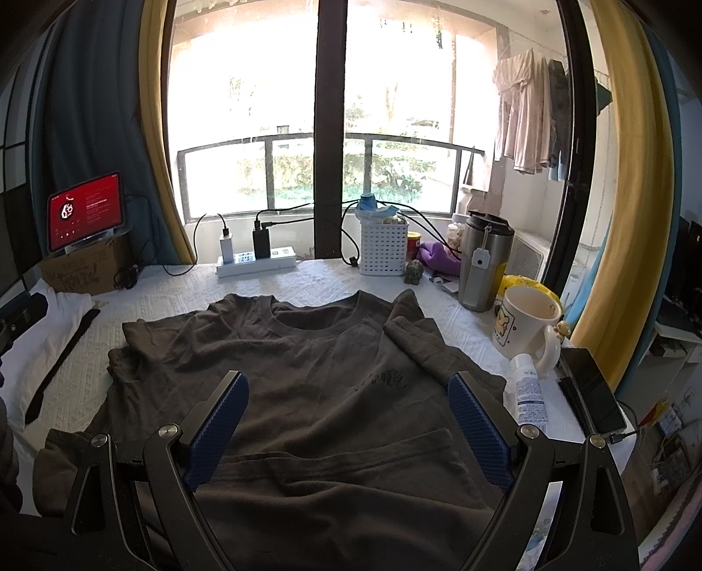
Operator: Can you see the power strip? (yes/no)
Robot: Yes
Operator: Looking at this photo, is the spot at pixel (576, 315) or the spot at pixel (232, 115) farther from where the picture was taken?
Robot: The spot at pixel (232, 115)
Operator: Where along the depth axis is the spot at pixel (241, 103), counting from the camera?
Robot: 156.0 cm
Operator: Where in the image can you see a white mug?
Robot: (526, 325)
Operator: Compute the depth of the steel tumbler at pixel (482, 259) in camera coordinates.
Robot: 38.4 cm
